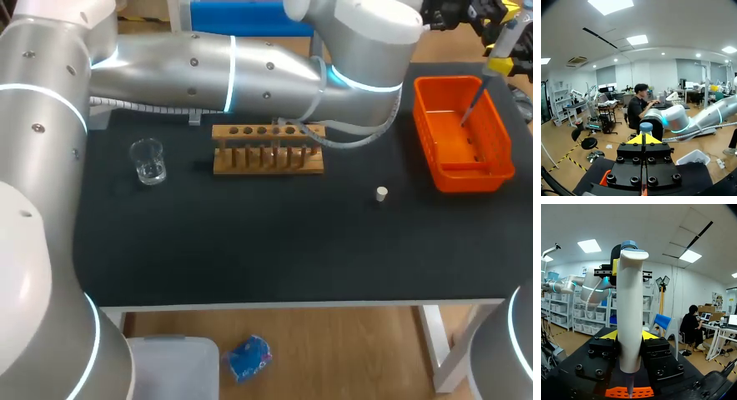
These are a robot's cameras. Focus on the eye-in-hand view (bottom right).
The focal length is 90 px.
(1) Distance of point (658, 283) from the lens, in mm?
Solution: 2449 mm
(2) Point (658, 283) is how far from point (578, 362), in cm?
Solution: 249.2 cm
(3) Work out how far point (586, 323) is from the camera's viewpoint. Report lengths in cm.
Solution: 226.3 cm
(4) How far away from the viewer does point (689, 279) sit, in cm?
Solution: 298.7 cm
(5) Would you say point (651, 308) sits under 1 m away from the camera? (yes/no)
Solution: No
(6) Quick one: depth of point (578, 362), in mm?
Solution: 271 mm
